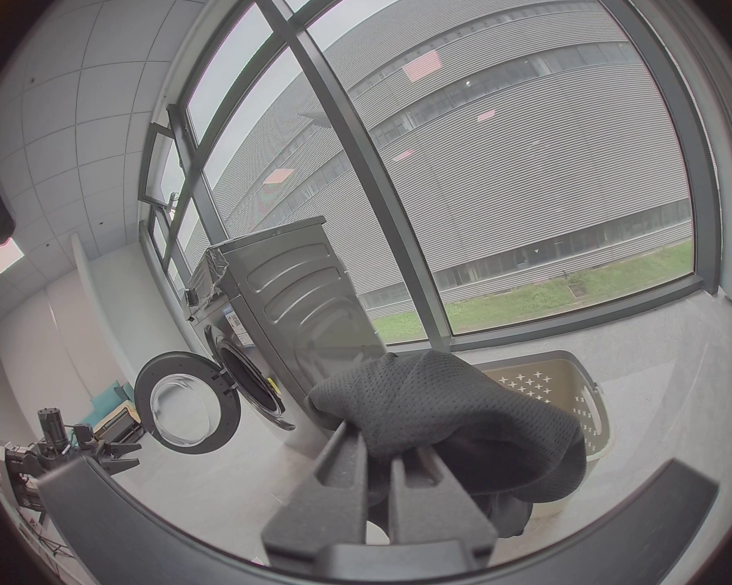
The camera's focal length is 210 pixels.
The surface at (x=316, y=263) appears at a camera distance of 641 mm.
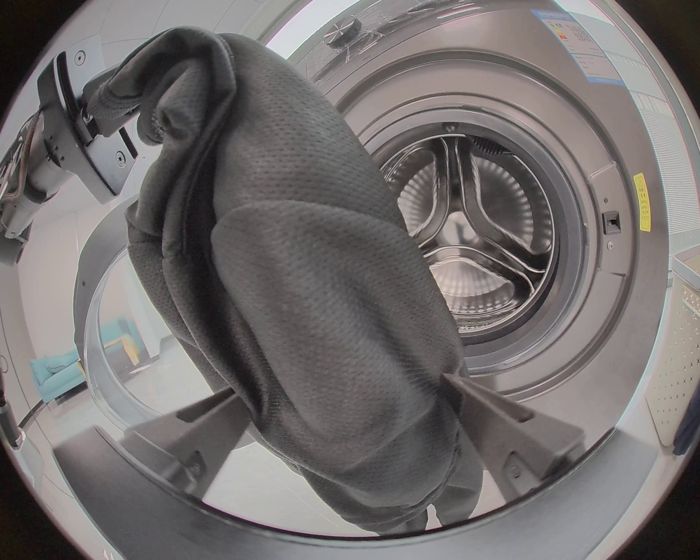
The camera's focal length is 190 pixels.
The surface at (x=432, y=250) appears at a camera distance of 473 mm.
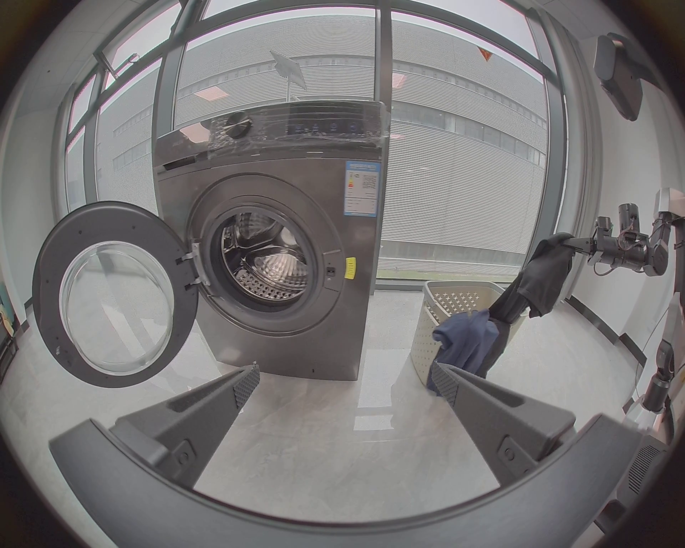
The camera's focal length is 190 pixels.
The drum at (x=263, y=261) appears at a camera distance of 765 mm.
